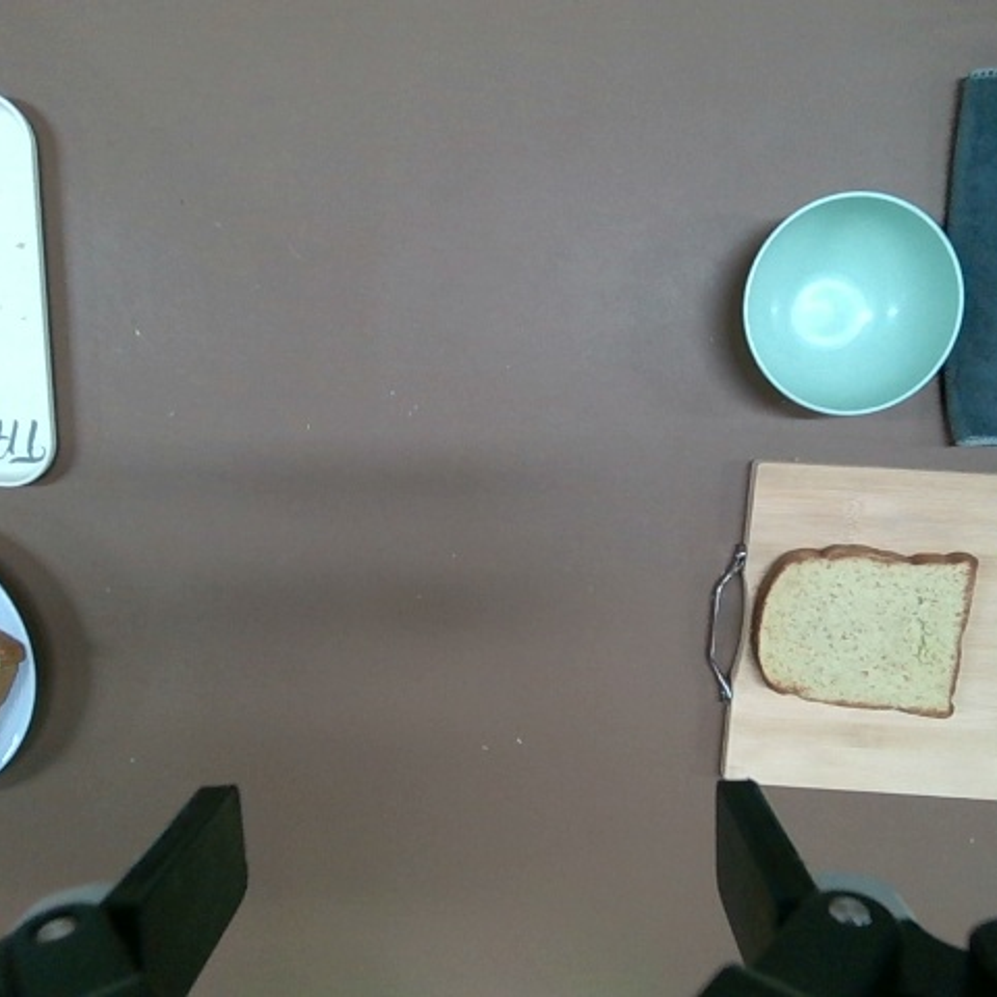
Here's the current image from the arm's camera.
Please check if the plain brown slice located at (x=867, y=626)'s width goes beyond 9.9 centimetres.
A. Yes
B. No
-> A
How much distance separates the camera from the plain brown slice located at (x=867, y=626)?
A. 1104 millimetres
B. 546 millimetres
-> B
